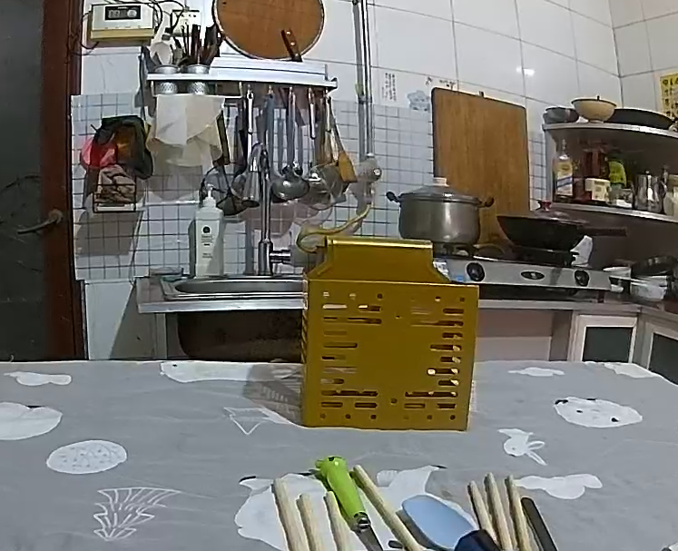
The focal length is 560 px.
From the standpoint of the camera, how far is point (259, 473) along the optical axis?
37.4cm

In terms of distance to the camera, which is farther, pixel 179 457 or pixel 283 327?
pixel 283 327

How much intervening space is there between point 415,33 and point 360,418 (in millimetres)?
1810

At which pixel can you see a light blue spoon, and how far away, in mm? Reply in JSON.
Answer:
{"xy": [438, 526], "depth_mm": 299}

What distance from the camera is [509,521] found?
0.325 metres

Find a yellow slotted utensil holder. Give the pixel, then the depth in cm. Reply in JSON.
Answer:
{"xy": [388, 347], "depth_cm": 47.7}

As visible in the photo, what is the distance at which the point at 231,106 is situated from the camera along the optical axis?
5.476 ft

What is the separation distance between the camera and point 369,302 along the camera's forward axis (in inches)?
18.59

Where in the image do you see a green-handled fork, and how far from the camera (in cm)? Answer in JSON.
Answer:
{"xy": [348, 494], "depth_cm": 33.8}

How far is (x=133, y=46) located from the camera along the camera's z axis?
5.265 feet

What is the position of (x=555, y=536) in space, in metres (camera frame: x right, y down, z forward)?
(0.143, 0.151, 0.306)

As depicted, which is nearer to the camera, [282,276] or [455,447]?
[455,447]

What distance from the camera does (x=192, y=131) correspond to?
1544 mm

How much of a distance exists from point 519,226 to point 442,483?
1.498m

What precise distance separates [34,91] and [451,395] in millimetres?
1621

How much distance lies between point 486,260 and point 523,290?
14.4 centimetres

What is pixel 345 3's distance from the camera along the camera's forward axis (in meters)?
1.846

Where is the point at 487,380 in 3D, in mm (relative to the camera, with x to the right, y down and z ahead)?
(176, 115, 631)

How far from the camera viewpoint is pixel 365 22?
6.122 feet

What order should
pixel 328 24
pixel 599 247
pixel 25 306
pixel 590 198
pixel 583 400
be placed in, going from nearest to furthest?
pixel 583 400, pixel 25 306, pixel 328 24, pixel 590 198, pixel 599 247
